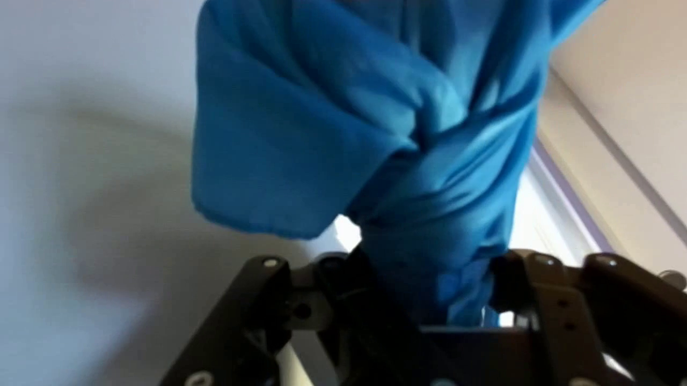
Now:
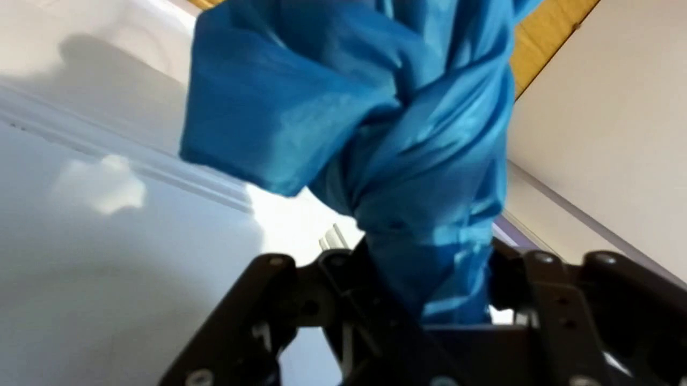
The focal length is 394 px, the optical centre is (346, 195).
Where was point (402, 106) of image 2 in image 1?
moved
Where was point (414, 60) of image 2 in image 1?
moved
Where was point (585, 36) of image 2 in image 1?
out of view
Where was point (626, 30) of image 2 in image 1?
out of view
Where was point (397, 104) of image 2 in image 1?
moved
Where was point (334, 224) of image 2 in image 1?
hidden
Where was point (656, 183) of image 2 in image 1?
out of view
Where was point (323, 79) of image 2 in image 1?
moved
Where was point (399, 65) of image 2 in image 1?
moved
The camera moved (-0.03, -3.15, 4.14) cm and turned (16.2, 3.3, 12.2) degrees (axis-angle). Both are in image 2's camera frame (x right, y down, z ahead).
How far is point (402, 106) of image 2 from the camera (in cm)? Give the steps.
Match in image 1: it moved, so can't triangulate
Depth ≈ 9.9 cm
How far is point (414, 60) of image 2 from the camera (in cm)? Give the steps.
Match in image 1: it moved, so can't triangulate
Depth ≈ 9.5 cm
